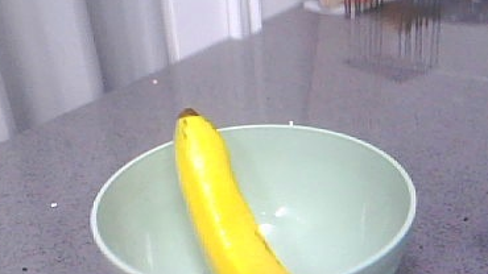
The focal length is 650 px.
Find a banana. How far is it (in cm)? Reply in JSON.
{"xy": [240, 256], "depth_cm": 39.6}
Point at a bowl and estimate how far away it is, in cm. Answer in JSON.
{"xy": [331, 202], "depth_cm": 45.8}
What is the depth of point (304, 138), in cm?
47.2
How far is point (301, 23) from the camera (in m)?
1.010
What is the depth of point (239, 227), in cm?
41.3
